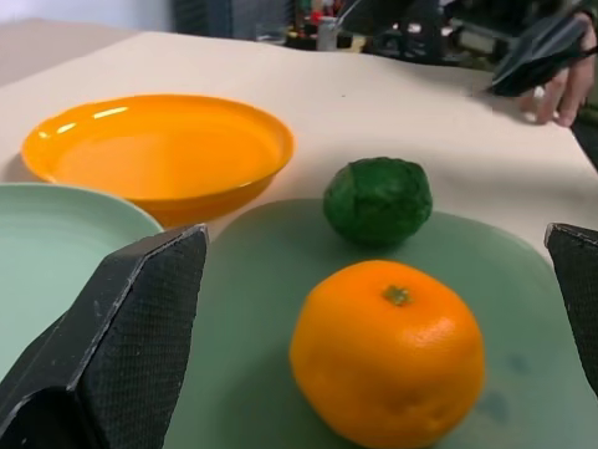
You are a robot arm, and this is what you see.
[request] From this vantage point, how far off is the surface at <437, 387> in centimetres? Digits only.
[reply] 16.9
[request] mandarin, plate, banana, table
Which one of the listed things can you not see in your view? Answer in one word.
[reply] Banana
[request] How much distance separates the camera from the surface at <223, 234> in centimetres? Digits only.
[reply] 30.6
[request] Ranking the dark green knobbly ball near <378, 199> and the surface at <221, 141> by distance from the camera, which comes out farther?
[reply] surface at <221, 141>
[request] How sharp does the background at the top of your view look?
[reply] Blurry and out of focus.
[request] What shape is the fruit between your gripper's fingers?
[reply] It is round and slightly flattened, like a squat ball.
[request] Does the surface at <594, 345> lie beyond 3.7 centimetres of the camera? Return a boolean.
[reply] True
